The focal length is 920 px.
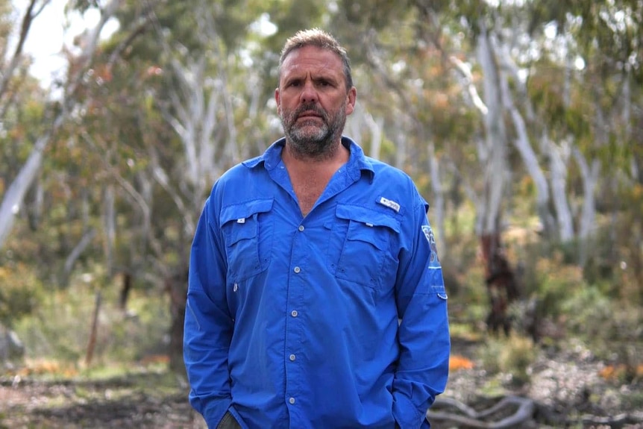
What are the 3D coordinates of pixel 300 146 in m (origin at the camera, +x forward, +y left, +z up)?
(3.01, 0.07, 0.22)

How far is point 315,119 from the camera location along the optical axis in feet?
9.79

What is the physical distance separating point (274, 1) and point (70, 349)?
1369 cm

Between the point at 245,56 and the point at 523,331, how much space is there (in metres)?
19.0

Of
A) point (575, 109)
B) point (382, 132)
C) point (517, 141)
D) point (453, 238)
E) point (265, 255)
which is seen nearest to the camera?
point (265, 255)

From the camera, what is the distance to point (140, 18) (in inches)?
790

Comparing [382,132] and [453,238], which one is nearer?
[453,238]

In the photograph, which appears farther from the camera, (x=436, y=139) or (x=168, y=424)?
(x=436, y=139)

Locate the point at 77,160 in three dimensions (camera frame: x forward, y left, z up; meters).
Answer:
(13.40, 3.54, 0.79)

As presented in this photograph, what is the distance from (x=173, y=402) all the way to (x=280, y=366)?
7.49 meters

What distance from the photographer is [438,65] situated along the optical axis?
2423 cm

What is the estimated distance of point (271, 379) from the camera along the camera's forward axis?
2.76m

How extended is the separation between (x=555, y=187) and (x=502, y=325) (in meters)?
11.4

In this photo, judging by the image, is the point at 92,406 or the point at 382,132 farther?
the point at 382,132

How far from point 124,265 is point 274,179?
25.1m

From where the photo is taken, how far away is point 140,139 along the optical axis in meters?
16.1

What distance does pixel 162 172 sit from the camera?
23953mm

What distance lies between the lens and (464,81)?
1933 cm

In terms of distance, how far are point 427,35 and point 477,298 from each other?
542 cm

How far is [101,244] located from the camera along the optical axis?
31.6 meters

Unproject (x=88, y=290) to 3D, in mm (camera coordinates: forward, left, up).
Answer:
(23219, 5864, -1914)

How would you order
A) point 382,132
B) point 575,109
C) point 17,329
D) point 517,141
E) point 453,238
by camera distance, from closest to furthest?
point 575,109 → point 17,329 → point 517,141 → point 453,238 → point 382,132

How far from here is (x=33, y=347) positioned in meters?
15.3
